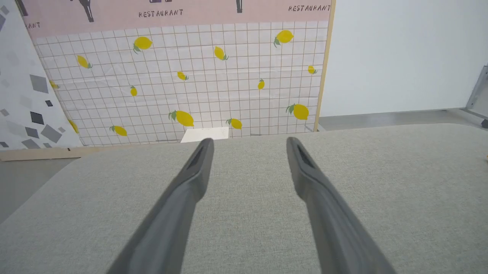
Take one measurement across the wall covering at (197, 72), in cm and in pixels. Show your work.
Actual size ≈ 122.5 cm
Opposite edges: (46, 72), (321, 72)
Size in the image = 321 - 46 = 275 px
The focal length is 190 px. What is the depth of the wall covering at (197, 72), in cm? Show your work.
Depth = focal length · actual size / size in the image = 190 · 122.5 / 275 = 84.6 cm
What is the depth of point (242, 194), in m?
0.282
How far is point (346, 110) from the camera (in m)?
1.158
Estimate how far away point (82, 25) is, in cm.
69.1
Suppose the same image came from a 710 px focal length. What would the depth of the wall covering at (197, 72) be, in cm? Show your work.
Depth = focal length · actual size / size in the image = 710 · 122.5 / 275 = 316.3 cm
